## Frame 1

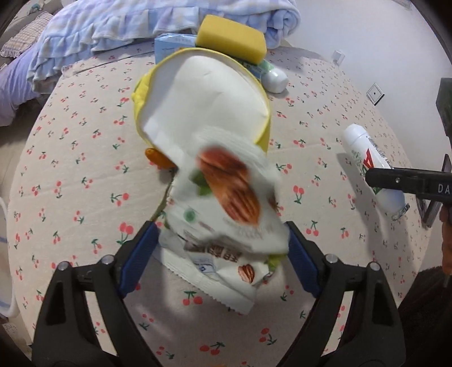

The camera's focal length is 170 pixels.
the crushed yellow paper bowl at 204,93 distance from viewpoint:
90 millimetres
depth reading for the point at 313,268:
65 millimetres
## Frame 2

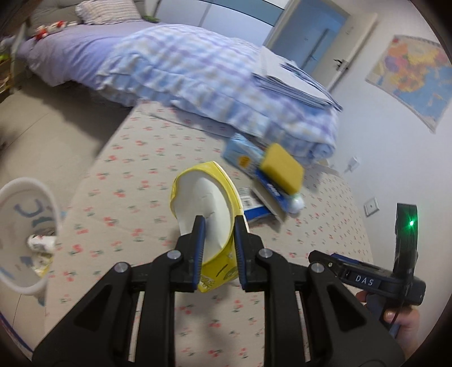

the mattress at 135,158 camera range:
269 millimetres
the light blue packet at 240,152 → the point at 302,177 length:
131 millimetres
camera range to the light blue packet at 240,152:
336 millimetres
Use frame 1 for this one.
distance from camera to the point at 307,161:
171 millimetres
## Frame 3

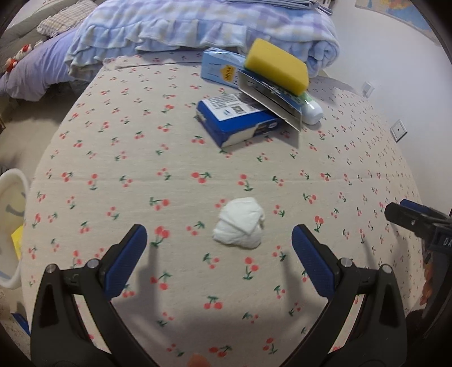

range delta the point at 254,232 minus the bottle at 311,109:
-91 millimetres
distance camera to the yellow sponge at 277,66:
173 millimetres
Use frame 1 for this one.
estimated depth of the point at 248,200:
81 millimetres
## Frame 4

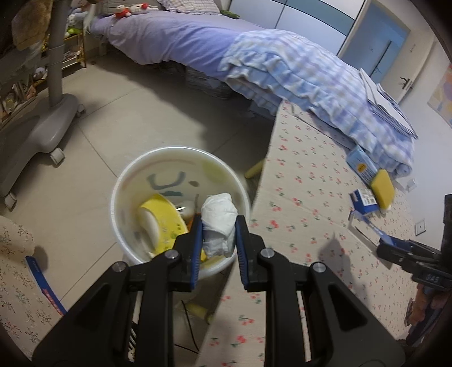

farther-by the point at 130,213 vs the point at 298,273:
184 millimetres
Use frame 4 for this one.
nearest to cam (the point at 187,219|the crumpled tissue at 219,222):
the crumpled tissue at 219,222
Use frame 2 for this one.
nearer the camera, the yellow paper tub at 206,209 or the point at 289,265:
the point at 289,265
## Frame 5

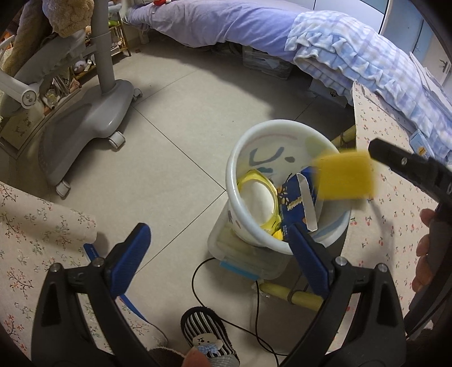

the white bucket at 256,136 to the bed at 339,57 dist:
400 millimetres
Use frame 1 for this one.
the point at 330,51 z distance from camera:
738 millimetres
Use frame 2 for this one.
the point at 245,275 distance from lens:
67 millimetres
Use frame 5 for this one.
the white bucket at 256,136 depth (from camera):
234 millimetres
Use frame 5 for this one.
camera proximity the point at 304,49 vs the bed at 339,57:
the bed at 339,57
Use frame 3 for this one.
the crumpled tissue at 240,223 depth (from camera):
123 millimetres
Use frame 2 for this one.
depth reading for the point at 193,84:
339 millimetres
